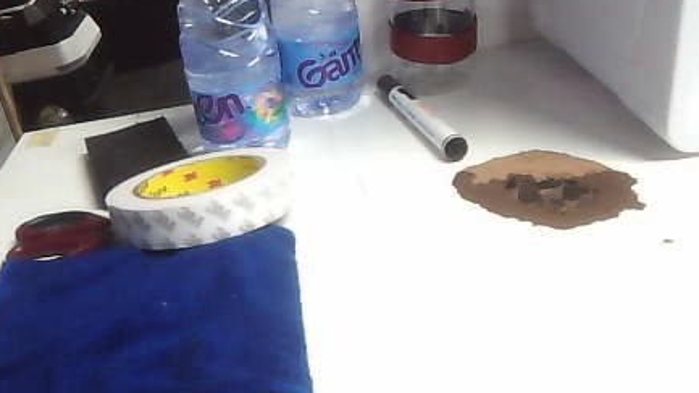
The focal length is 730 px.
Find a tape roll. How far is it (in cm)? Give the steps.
Location: (200, 194)
Opposite edges: (112, 222), (289, 178)
Apparent span = √((289 - 112)² + (222 - 178)²) = 182 px
True span ≈ 11.1 cm
Distance = focal length × true span / apparent span = 730 × 11.1 / 182 = 44.5 cm
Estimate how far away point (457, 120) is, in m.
0.539
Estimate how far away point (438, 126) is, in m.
0.507
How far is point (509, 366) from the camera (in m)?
0.325
